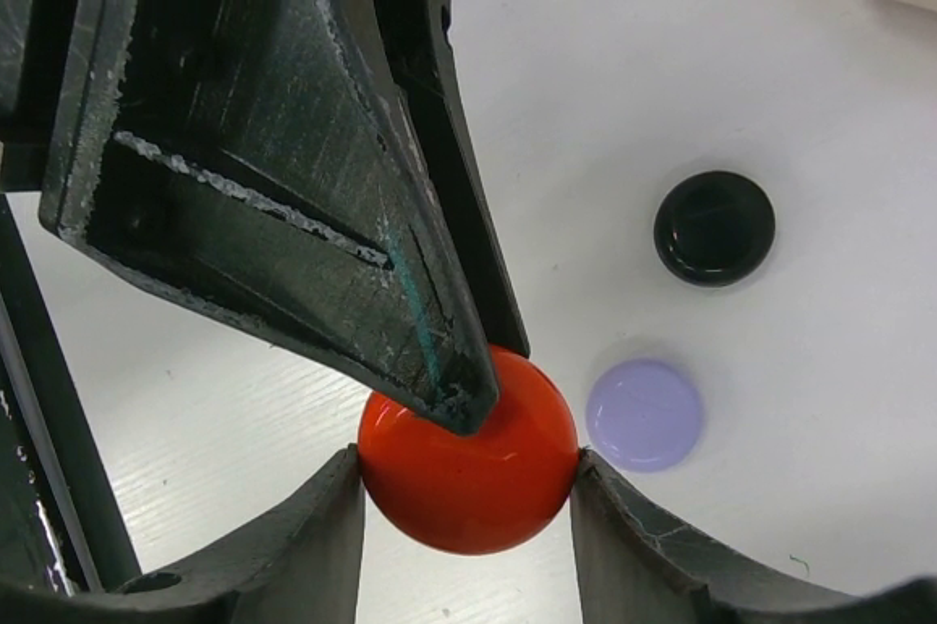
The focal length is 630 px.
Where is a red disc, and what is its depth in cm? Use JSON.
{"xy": [476, 493], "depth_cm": 13.3}
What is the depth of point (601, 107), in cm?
29.2
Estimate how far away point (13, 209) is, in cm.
36.8
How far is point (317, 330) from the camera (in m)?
0.120
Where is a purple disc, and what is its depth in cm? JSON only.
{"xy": [643, 404], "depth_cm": 26.4}
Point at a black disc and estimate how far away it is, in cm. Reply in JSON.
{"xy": [714, 222], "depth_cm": 26.2}
